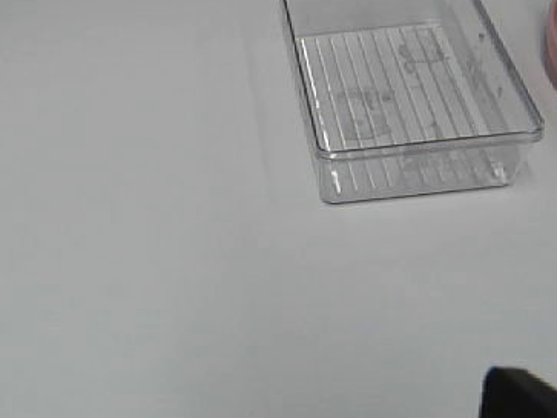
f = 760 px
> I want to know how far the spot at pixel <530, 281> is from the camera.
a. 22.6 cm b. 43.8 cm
b.
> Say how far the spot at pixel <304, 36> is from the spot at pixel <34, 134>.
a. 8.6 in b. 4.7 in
a.
